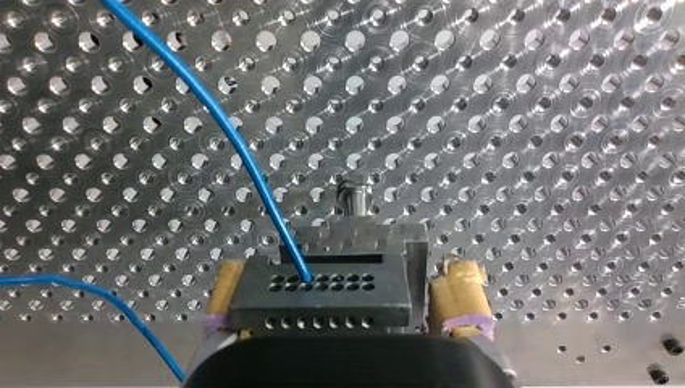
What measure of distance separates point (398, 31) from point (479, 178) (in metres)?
0.087

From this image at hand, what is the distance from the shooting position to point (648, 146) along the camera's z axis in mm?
244

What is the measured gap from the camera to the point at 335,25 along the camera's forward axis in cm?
21.5

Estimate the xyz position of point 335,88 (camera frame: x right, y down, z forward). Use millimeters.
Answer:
(-4, -56, 230)

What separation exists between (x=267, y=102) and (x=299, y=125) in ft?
0.062

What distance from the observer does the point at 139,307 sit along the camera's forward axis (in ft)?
1.004

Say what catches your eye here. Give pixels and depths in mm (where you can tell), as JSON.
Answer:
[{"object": "cable", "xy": [249, 160]}, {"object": "black connector", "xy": [323, 295], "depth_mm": 115}, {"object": "metal holder", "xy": [356, 238]}]

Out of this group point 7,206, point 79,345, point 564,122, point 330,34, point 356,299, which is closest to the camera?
point 356,299

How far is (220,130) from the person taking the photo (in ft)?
0.794

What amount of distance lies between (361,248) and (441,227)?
15.1 centimetres

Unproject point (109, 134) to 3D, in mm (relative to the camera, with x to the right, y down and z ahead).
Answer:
(-118, -36, 244)

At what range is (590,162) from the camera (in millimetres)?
249

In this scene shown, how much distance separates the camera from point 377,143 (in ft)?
0.802

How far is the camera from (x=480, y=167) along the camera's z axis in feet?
0.824

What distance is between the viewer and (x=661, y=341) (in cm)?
31.8

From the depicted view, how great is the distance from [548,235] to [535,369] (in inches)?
4.44

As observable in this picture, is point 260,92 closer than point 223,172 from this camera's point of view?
Yes

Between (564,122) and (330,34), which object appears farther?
(564,122)
